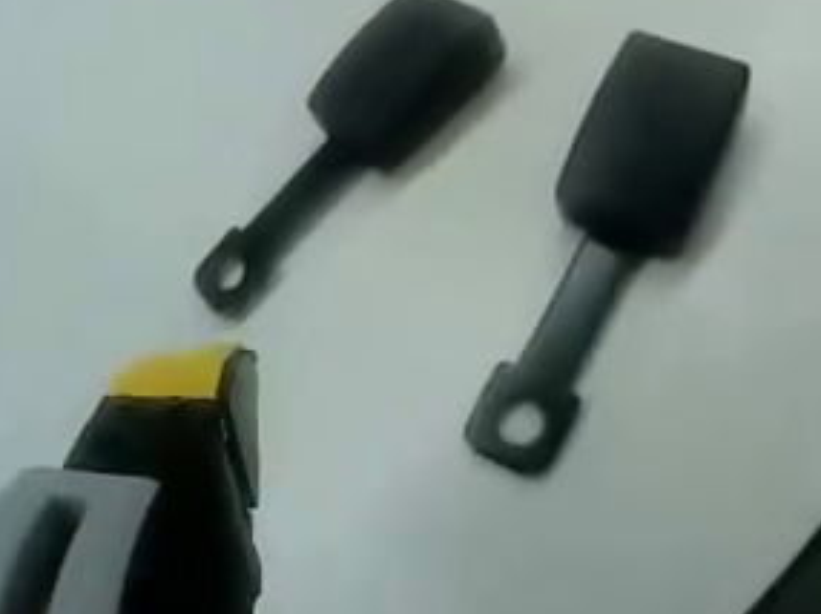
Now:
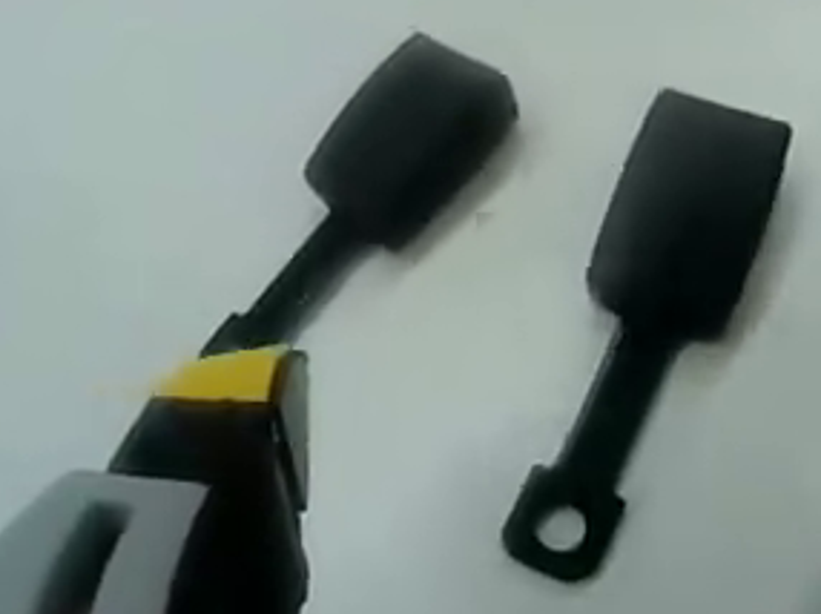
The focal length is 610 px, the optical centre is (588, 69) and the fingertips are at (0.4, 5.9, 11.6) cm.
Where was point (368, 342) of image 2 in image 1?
[355, 256]
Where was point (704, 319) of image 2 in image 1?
[661, 239]
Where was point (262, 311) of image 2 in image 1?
[260, 227]
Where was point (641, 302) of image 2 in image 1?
[603, 220]
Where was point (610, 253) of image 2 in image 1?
[575, 176]
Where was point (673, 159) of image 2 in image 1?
[638, 93]
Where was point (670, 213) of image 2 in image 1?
[632, 142]
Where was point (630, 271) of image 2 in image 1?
[593, 192]
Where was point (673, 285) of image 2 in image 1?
[631, 206]
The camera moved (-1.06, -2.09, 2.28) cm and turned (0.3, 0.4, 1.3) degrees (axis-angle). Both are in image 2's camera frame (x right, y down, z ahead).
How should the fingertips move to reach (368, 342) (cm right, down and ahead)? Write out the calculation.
Match in image 1: (355, 256)
Lens distortion: too large to triangulate
Depth by eye ≈ 17.2 cm
Right of the camera ≈ -7.0 cm
Down from the camera ≈ 8.7 cm
Offset = (right, down, depth) − fingertips = (-7.0, 8.7, 17.2) − (0.4, 5.9, 11.6) = (-7.4, 2.8, 5.6) cm
Between the fingers? no
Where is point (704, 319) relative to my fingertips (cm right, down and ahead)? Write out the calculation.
Match in image 1: (661, 239)
Lens distortion: too large to triangulate
Depth by eye ≈ 16.9 cm
Right of the camera ≈ 3.5 cm
Down from the camera ≈ 7.5 cm
Offset = (right, down, depth) − fingertips = (3.5, 7.5, 16.9) − (0.4, 5.9, 11.6) = (3.1, 1.6, 5.3) cm
Between the fingers? no
